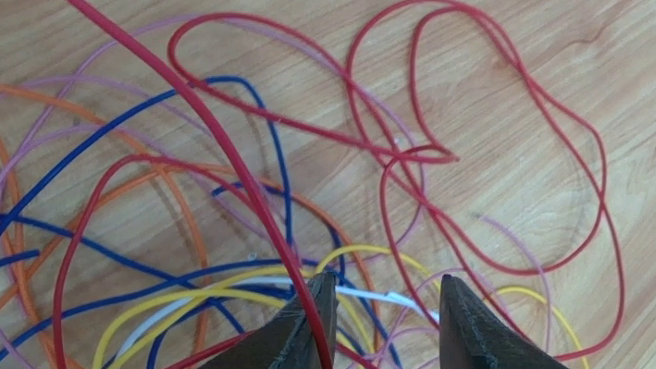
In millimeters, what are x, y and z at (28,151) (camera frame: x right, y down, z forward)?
(-81, -9, 174)

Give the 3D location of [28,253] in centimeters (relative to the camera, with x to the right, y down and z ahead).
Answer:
(-8.1, 1.9, 17.1)

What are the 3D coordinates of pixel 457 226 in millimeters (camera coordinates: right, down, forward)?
(52, 17, 234)

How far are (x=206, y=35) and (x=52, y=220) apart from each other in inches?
2.87

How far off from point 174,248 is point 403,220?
8.3cm

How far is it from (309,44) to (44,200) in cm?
9.7

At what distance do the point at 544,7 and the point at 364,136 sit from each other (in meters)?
0.114

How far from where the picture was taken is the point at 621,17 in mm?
286

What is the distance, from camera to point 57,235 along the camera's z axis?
0.571ft

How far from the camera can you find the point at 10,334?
0.551 feet

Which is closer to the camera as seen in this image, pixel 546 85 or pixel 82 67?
pixel 82 67

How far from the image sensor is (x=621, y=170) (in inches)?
10.94

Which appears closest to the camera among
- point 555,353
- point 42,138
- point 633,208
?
point 42,138

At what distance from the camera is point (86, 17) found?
0.183 m

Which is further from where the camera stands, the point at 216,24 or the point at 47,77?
the point at 216,24

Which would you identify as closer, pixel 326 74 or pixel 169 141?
pixel 169 141

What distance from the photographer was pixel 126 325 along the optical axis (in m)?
0.179

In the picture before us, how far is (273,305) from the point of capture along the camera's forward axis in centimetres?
19.9

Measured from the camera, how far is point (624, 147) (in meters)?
0.280

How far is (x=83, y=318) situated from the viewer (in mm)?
175

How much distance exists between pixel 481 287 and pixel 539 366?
15.2 centimetres

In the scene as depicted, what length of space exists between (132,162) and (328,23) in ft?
0.272

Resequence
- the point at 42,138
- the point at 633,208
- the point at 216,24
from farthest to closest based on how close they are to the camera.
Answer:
the point at 633,208 → the point at 216,24 → the point at 42,138
